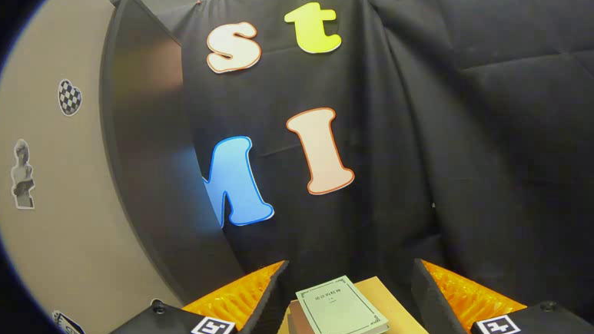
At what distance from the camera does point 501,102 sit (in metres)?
0.437

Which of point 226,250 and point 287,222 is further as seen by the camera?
point 287,222

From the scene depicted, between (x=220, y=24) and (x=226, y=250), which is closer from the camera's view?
(x=226, y=250)

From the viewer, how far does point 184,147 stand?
51.0cm

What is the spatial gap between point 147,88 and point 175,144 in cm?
14.7

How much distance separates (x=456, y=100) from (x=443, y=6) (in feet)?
1.181

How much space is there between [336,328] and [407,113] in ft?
2.431

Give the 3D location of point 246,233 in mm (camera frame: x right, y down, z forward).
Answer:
(-174, 242, 773)

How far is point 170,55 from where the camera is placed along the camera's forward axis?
460mm

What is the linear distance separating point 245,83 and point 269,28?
0.891ft

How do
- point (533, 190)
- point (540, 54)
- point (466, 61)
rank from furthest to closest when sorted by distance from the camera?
1. point (466, 61)
2. point (533, 190)
3. point (540, 54)

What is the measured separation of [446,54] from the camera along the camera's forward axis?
54.4 cm

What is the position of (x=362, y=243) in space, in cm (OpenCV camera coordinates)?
(23.5, 33.0, 85.9)

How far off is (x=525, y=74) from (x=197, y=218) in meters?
0.843

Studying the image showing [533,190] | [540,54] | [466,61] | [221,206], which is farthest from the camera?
[221,206]

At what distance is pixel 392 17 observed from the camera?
68.2cm

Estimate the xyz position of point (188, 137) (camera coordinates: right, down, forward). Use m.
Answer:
(-0.262, -0.076, 0.546)

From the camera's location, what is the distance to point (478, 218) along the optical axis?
1.807 feet

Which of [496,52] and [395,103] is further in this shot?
[395,103]

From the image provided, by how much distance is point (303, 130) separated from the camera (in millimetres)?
795

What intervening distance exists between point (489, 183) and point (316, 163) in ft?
1.757

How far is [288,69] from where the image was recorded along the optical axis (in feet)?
2.631

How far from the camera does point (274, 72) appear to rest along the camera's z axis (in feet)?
2.597
